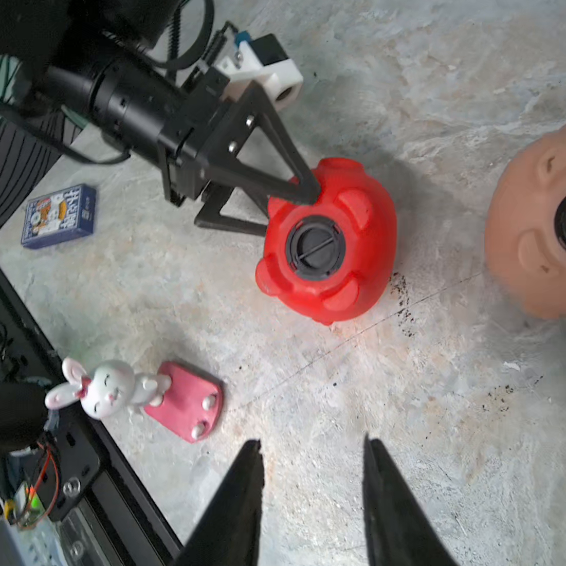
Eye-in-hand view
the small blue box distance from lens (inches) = 16.9
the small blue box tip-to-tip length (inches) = 3.9
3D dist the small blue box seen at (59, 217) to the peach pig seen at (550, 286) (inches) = 19.9
